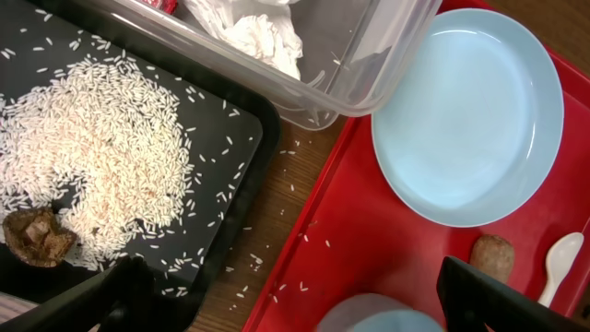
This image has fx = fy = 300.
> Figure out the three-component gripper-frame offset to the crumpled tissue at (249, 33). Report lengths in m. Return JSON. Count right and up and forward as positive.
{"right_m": -0.033, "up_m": 0.064, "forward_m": 0.166}
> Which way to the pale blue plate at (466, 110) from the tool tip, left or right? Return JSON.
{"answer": "right"}
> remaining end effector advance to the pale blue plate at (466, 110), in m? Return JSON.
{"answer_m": 0.197}
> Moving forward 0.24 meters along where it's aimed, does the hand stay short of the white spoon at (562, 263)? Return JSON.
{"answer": false}
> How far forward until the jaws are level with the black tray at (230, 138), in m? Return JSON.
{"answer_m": 0.155}
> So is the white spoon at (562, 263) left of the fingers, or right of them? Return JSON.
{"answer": "right"}
